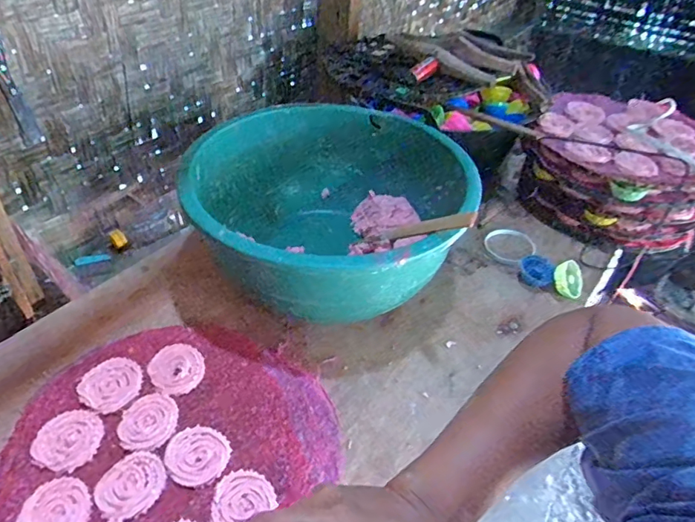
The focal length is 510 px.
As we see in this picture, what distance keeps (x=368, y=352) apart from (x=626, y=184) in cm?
54.8

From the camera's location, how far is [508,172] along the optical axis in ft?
3.387

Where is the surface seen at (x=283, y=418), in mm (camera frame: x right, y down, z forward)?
(-83, 203, 659)

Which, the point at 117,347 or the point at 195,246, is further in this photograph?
the point at 195,246

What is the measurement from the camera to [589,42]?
2238 mm

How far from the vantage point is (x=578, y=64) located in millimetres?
2486

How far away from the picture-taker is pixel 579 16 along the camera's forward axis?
2.017 meters

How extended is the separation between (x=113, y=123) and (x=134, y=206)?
0.583ft

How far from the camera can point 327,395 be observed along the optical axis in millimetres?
698

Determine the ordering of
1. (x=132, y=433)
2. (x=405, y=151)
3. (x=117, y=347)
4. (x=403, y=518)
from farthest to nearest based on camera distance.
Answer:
(x=405, y=151) > (x=117, y=347) > (x=132, y=433) > (x=403, y=518)

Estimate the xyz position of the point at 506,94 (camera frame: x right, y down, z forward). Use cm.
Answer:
(32.8, -34.4, 105.6)

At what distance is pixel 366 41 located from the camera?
1.216m

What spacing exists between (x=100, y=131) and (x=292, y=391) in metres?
0.610

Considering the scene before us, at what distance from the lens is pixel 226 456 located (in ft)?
2.022

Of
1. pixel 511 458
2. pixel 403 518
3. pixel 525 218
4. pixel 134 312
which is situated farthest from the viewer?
pixel 525 218

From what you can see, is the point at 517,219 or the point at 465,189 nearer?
the point at 465,189

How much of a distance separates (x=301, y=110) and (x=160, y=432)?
0.594 meters

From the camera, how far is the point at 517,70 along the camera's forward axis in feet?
3.403

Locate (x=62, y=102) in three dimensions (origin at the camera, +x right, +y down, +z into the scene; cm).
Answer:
(-47.6, -26.5, 85.0)

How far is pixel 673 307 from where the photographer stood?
6.636ft

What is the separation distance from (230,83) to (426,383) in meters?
0.774

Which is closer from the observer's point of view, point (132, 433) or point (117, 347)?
point (132, 433)

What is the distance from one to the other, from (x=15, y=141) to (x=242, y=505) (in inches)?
26.30
